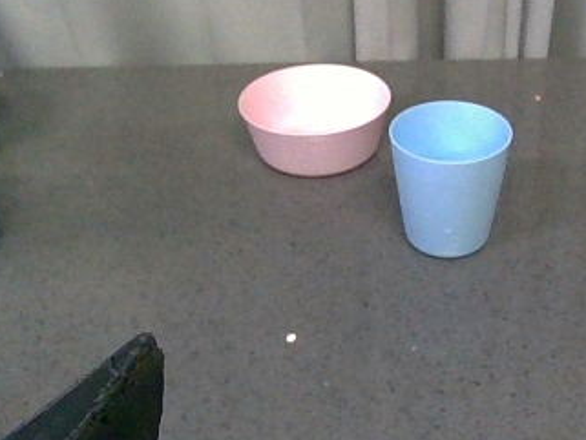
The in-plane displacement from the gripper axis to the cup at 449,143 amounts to 24mm to the right and 151mm down.
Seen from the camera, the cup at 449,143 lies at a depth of 492mm.
